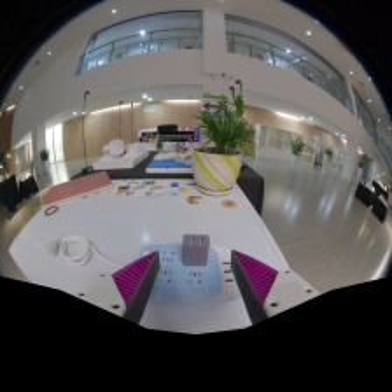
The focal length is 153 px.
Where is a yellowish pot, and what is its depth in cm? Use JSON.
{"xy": [219, 165], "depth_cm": 46.1}
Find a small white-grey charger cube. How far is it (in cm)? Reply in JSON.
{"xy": [196, 247], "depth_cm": 20.8}
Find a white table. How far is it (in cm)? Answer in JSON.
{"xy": [132, 219], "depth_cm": 38.6}
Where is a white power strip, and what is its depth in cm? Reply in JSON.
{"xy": [191, 279], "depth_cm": 20.0}
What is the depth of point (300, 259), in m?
1.161
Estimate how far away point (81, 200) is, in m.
0.462
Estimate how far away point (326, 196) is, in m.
2.515
